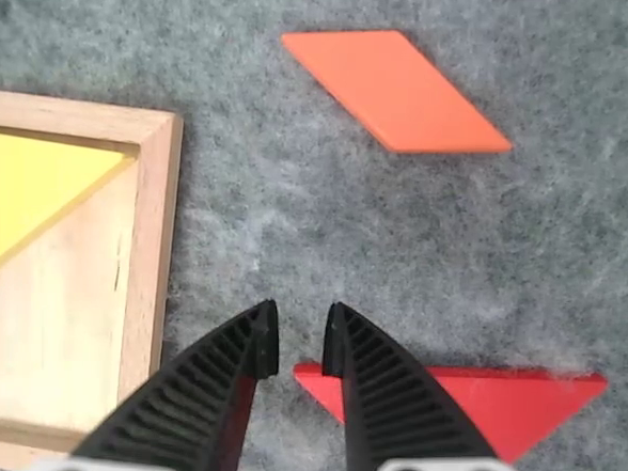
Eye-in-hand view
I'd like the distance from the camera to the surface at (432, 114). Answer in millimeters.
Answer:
143mm
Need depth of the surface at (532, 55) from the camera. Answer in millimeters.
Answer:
149mm
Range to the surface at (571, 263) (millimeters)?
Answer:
152mm
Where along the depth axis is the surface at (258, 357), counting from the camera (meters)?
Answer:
0.110m
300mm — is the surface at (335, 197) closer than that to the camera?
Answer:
yes
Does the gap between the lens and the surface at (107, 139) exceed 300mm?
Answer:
no
